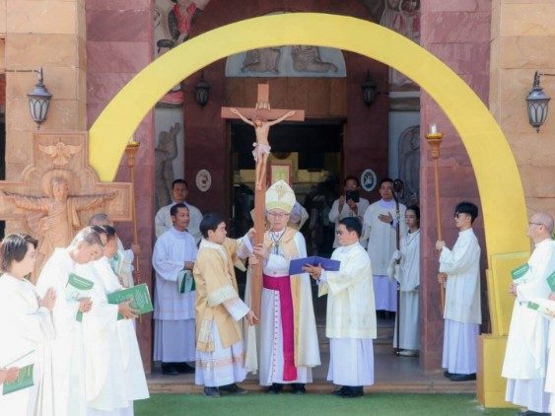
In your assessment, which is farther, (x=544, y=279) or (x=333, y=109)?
(x=333, y=109)

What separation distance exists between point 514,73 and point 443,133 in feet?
3.31

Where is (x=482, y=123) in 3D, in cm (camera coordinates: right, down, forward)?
(186, -77, 1028)

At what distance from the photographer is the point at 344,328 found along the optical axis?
1087 cm

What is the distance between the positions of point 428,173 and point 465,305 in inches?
56.7

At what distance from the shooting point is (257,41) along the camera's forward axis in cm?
1023

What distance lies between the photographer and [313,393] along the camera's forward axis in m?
11.1

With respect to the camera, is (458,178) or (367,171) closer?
(458,178)

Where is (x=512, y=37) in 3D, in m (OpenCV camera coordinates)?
(2.34, -1.70, 11.30)

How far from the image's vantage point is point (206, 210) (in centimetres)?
1667

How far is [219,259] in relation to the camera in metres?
10.8

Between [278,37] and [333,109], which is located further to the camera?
[333,109]

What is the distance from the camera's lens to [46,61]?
11.3m

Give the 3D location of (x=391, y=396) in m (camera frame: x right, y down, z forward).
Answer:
(1.11, 1.83, 10.99)

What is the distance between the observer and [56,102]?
11.3 meters

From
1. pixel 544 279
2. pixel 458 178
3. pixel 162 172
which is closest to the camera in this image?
pixel 544 279

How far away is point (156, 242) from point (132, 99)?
2.47m

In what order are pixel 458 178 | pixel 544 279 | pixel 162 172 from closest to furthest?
pixel 544 279
pixel 458 178
pixel 162 172

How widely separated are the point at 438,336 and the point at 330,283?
1.71 meters

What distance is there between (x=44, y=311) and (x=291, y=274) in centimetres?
341

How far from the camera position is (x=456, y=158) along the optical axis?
11.9 meters

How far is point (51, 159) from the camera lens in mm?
9999

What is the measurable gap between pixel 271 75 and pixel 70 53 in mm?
5868
